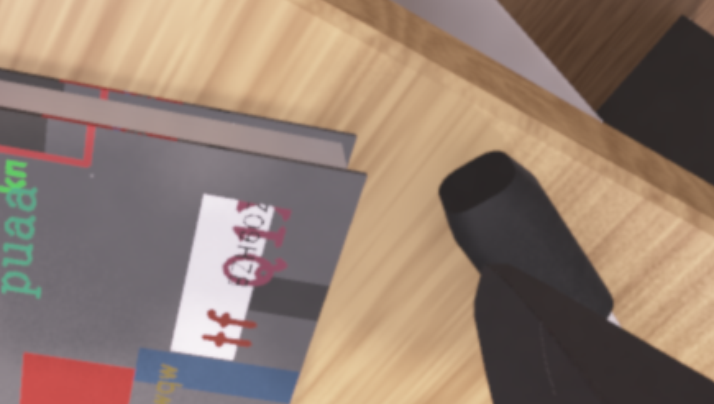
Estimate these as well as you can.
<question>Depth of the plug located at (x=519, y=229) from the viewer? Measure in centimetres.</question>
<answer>The camera is 11.4 centimeters from the plug located at (x=519, y=229).</answer>
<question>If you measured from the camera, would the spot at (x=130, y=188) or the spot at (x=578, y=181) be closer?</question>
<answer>That would be the spot at (x=130, y=188).</answer>
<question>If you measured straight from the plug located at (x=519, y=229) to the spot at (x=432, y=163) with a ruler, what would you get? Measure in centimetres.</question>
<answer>Around 1.7 centimeters, point to point.</answer>
